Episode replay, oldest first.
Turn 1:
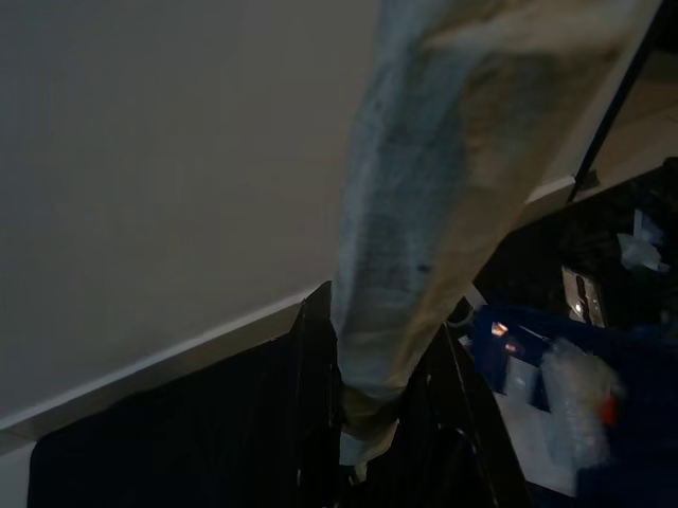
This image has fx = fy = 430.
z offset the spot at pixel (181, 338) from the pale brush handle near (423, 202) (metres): 0.61
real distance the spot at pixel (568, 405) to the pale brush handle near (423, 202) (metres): 0.63
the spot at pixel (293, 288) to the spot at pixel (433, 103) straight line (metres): 0.65
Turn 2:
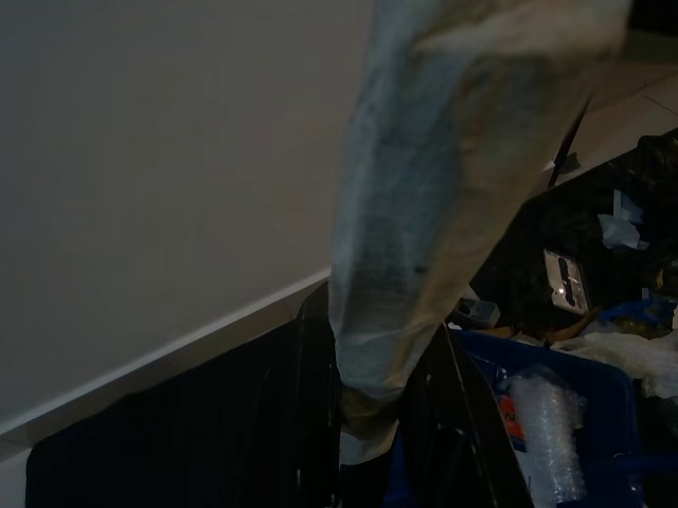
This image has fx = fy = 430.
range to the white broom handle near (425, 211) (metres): 0.06
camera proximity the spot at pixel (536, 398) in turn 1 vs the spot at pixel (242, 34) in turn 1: spot at pixel (242, 34) in turn 1
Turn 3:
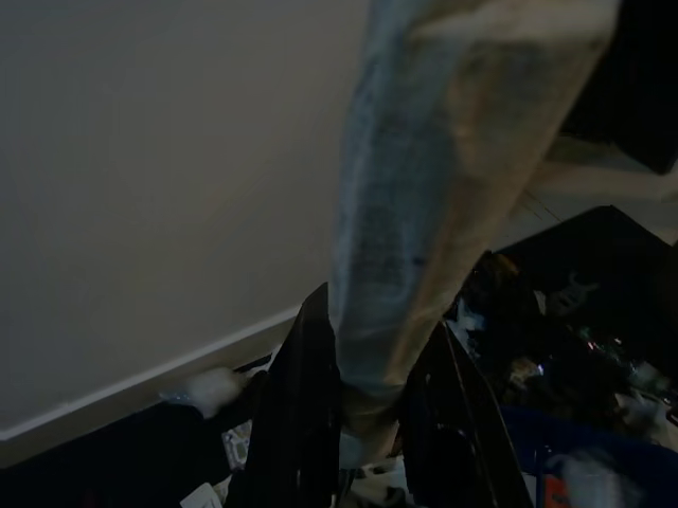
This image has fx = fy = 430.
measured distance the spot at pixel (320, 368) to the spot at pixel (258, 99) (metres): 0.43
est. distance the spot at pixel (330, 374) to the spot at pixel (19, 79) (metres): 0.42
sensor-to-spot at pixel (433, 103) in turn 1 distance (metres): 0.05
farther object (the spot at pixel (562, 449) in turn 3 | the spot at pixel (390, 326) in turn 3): spot at pixel (562, 449) in turn 3
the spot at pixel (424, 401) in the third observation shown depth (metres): 0.07
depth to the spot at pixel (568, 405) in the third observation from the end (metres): 0.57
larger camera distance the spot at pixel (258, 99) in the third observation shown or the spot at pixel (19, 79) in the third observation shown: spot at pixel (258, 99) in the third observation shown
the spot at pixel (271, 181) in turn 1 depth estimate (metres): 0.49
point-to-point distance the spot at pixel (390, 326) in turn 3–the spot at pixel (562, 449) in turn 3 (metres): 0.60
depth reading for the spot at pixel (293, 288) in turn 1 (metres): 0.70
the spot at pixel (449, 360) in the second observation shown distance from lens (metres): 0.07
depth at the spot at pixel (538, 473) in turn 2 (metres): 0.56
